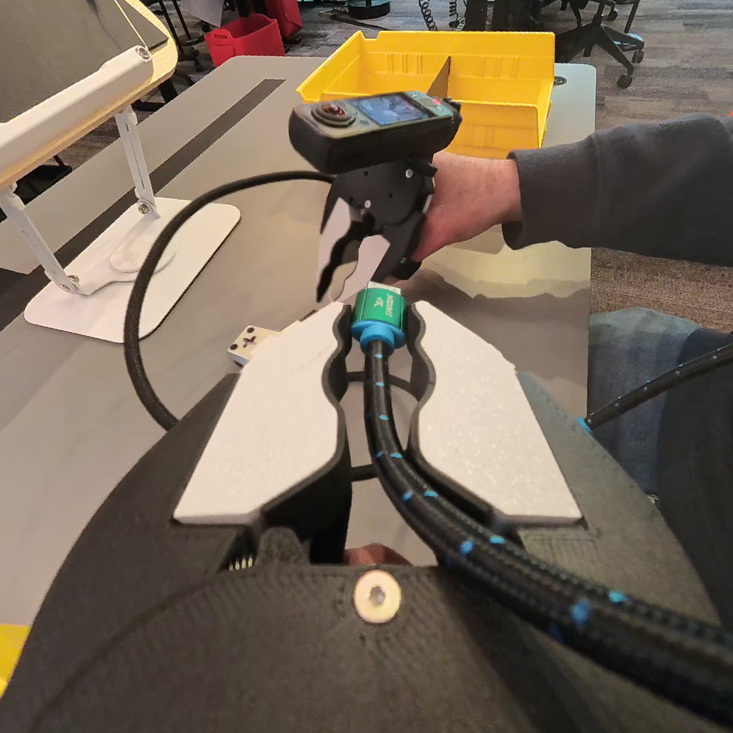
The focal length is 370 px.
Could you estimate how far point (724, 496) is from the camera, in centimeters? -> 23.6 cm
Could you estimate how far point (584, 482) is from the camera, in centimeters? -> 6.8 cm
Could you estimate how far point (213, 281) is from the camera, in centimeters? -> 41.7 cm
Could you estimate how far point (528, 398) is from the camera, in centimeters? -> 8.5 cm
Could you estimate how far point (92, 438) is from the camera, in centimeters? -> 33.0 cm
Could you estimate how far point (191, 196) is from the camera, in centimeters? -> 51.2 cm
